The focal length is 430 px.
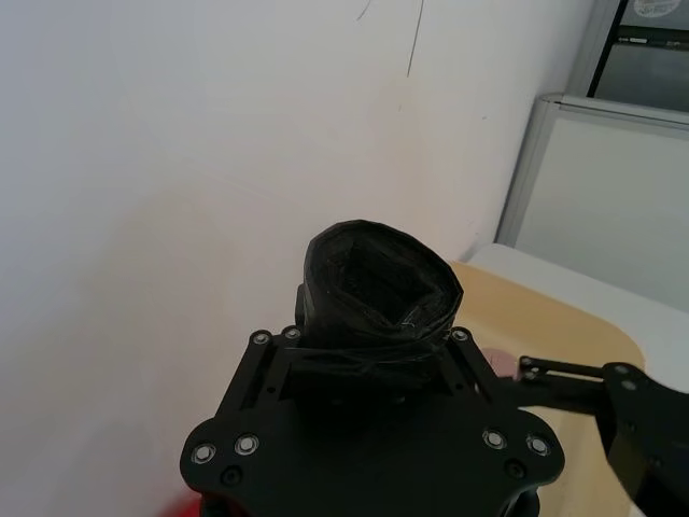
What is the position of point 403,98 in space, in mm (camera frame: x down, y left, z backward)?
(-139, -51, -363)

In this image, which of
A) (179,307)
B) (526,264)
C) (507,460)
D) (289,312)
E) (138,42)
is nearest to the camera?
(507,460)

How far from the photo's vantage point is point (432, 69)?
0.39 meters

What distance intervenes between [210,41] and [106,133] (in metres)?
0.07

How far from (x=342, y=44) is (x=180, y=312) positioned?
0.20 meters

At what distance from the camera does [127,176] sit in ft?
0.60

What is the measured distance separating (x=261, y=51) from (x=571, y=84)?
98.9 centimetres

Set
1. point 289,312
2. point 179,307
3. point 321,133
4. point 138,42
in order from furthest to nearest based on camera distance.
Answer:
point 289,312, point 321,133, point 179,307, point 138,42

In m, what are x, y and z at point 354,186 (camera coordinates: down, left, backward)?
(-0.061, -0.009, -0.352)

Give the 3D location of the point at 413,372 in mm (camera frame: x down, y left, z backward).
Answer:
(34, -21, -128)

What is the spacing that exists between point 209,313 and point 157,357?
1.53 inches

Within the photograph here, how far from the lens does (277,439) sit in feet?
0.37

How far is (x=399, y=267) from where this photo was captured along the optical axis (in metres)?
0.15

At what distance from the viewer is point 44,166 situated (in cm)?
15.5

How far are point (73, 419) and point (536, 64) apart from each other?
0.76 metres

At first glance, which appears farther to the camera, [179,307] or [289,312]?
[289,312]

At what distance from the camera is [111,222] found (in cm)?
18.6

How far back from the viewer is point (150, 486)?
0.27 metres

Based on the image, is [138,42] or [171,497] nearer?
[138,42]

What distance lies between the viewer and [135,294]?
0.688 feet

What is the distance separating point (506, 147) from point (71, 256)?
2.251 ft

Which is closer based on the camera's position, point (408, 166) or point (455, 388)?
point (455, 388)

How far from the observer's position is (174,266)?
22.6 cm
